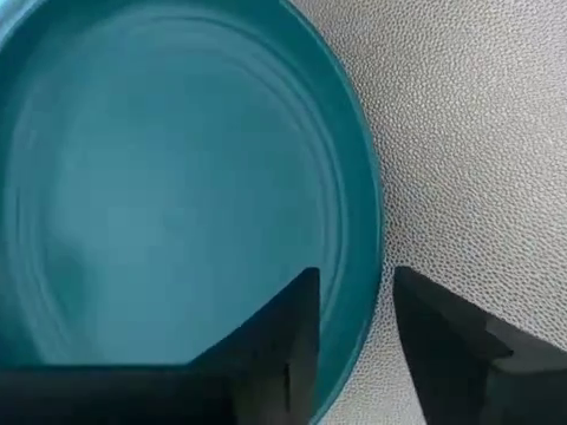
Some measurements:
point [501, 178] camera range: 12.3 cm.
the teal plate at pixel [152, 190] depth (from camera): 15.7 cm.
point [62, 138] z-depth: 17.1 cm.
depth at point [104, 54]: 16.2 cm.
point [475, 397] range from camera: 5.9 cm.
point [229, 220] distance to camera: 14.5 cm.
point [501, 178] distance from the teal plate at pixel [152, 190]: 13.0 cm.
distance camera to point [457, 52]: 12.9 cm.
